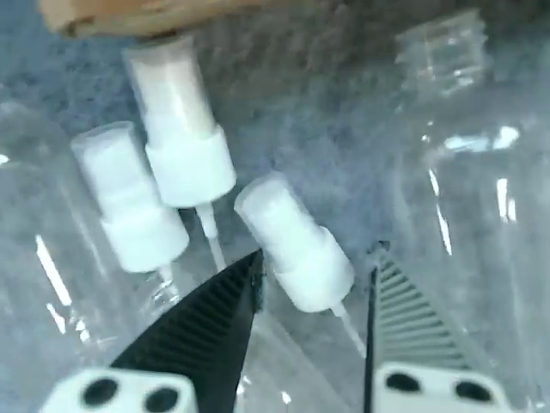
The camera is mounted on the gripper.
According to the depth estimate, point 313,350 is 0.153 m from the camera.
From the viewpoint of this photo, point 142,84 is 0.101 m away.
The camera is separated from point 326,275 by 0.117 m.
